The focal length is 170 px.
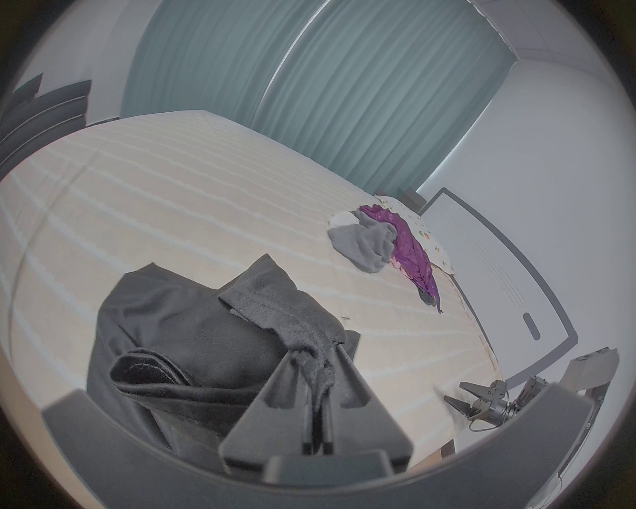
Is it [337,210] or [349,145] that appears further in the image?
[349,145]

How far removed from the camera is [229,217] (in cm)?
32.0

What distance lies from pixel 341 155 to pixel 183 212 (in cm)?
148.0

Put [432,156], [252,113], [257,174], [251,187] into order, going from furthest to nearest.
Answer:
1. [432,156]
2. [252,113]
3. [257,174]
4. [251,187]

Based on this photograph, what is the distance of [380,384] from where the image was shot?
0.238 m

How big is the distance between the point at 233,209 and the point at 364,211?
0.437 meters

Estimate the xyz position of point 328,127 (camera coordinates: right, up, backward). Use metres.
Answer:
(0.086, 1.069, -1.240)

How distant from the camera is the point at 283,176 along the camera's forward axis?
0.622 meters

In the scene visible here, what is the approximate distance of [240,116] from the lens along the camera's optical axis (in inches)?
44.13

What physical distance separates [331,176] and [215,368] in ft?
3.701

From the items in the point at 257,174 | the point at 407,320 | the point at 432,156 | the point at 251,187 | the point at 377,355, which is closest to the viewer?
the point at 377,355

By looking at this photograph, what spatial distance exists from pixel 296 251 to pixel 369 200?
3.129ft

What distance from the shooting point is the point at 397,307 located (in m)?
0.418

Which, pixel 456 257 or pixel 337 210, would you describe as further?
pixel 456 257

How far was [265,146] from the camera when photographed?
82.7 cm

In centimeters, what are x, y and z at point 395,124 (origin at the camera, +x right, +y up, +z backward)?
(66.9, 112.9, -119.3)

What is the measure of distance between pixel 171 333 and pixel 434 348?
0.558 m

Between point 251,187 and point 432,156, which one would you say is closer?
point 251,187

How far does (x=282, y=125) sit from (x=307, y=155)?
345mm

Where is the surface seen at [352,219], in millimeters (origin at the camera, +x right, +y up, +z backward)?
(115, 117, -553)

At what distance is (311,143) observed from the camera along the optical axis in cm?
133.3

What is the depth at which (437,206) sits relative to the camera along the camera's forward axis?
127.7cm

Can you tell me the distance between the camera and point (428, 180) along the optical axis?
4.884 ft
